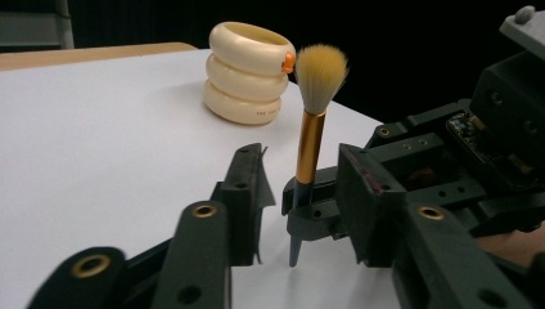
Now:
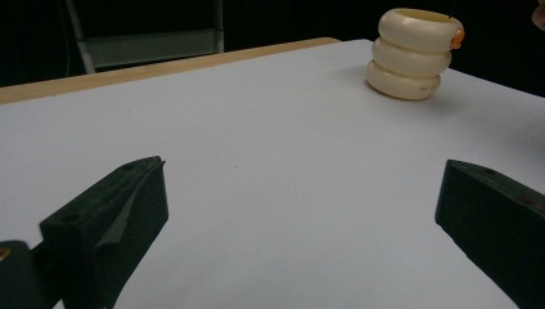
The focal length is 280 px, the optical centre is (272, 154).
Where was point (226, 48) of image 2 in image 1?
[77, 40]
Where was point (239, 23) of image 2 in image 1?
[93, 13]
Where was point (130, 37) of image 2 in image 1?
out of view
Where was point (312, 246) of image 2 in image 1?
out of view
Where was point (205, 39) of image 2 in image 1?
[45, 26]
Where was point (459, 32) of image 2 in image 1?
[289, 56]
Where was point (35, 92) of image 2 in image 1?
out of view
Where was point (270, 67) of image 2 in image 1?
[82, 79]
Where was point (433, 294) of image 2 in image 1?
out of view
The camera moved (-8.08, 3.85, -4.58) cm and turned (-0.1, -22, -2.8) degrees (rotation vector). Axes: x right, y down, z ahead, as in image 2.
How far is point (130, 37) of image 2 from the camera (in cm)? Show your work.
In image 1: out of view, so can't triangulate
Depth by eye ≈ 147.8 cm
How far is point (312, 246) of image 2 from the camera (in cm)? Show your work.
In image 1: out of view, so can't triangulate
Depth by eye ≈ 18.8 cm
